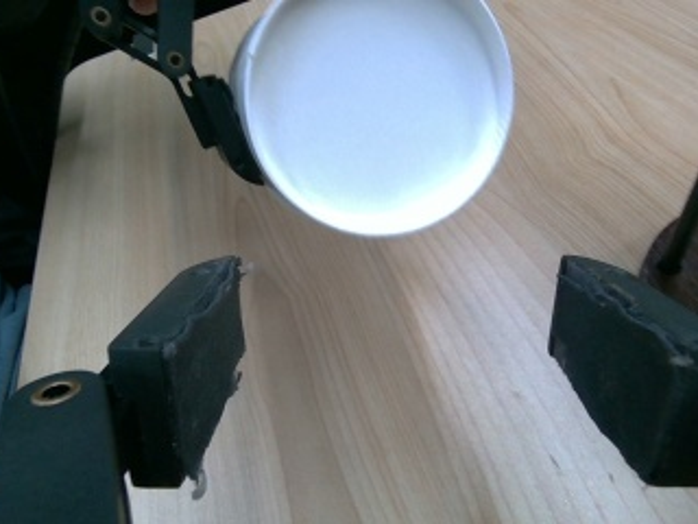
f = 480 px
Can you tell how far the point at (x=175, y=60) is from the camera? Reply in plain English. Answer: I'd say 15.3 centimeters.
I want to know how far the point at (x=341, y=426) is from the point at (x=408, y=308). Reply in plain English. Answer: 5.7 centimeters
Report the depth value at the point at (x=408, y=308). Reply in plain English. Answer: Approximately 20.7 centimeters.
